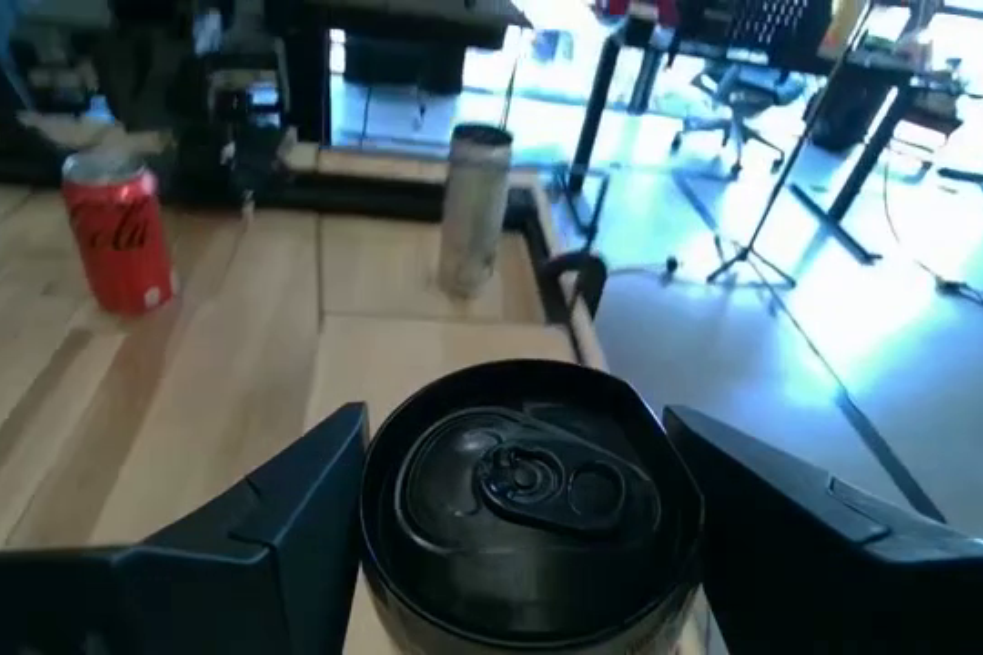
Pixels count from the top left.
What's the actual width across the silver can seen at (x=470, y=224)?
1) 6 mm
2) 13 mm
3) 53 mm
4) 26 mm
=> 3) 53 mm
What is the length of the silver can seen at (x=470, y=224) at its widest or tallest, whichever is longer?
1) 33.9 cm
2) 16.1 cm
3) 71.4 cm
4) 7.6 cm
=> 2) 16.1 cm
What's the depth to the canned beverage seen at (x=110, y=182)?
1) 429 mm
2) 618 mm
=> 1) 429 mm
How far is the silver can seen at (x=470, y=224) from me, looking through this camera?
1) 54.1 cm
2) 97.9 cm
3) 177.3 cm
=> 1) 54.1 cm
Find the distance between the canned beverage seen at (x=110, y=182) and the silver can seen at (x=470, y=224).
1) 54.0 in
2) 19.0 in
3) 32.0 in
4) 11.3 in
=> 4) 11.3 in
